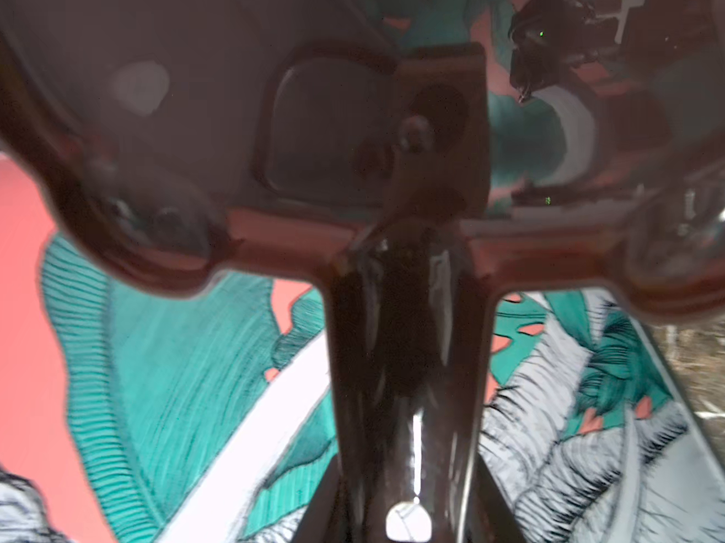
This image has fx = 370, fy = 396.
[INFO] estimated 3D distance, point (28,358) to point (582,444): 540 mm.
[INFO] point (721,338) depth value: 307 mm.
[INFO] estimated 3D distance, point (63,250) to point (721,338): 621 mm.
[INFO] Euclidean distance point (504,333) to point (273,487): 275 mm.
